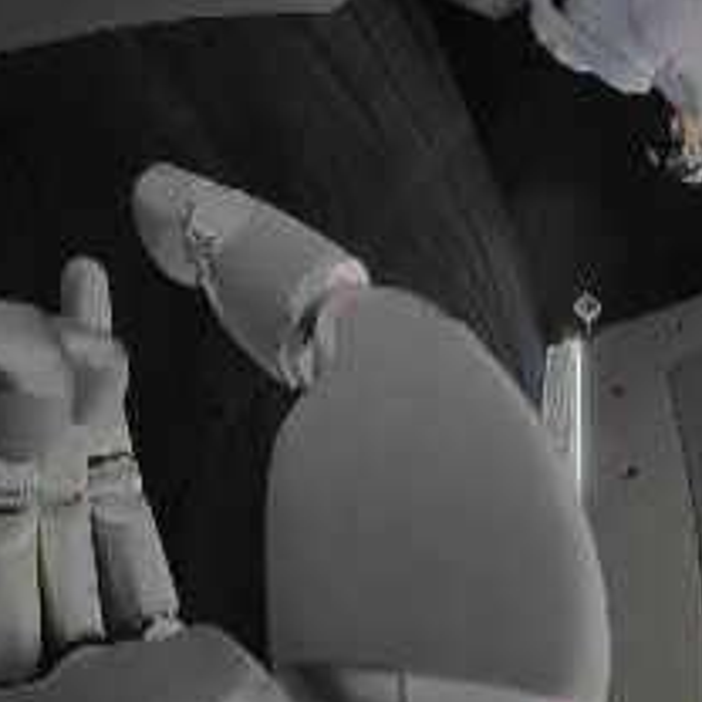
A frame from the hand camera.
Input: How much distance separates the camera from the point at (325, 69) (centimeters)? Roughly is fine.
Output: roughly 134 centimeters
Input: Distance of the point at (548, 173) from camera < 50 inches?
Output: no
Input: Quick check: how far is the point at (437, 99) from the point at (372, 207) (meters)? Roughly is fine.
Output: roughly 1.20 meters
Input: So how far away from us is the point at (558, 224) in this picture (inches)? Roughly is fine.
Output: roughly 134 inches
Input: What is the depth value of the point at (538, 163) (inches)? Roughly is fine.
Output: roughly 129 inches
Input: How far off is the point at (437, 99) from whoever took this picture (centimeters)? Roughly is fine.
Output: roughly 233 centimeters
